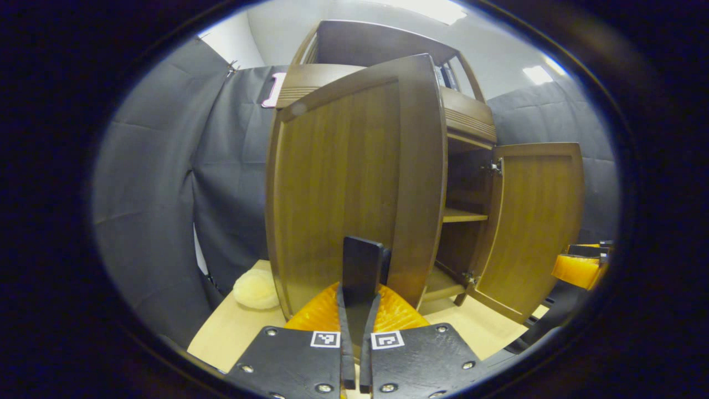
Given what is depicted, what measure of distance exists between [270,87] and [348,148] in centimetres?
86.3

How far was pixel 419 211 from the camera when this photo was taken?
111 mm

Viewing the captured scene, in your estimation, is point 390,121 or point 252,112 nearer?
point 390,121

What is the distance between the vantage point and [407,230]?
0.116 meters

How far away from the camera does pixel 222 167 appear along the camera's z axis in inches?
22.91

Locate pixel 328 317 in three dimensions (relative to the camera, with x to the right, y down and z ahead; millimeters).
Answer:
(-16, 81, 88)

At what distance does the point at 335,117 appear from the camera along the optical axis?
14.3cm

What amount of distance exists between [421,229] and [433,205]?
0.066 ft

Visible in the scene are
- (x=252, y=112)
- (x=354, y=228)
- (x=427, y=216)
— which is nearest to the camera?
(x=427, y=216)

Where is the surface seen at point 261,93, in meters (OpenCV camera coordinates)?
(-0.443, -0.587, 0.606)

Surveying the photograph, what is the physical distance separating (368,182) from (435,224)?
0.060 meters

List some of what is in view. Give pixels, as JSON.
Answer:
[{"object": "shelf", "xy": [464, 216]}, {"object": "tabletop", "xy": [232, 332]}]

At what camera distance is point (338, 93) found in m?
0.140

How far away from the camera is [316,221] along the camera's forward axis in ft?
0.515

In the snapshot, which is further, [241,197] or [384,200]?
[241,197]

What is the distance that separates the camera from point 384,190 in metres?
0.127

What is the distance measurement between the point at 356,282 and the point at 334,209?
0.070m

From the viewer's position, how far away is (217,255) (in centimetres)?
59.6
